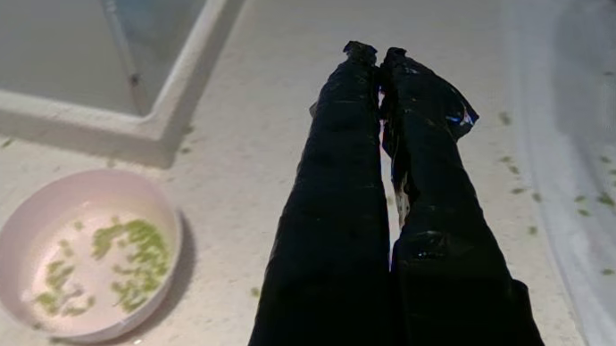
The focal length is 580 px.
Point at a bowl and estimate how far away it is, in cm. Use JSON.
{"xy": [32, 226], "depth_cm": 39.9}
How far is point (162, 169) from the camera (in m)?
0.46
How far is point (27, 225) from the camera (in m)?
0.40
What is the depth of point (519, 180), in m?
0.47
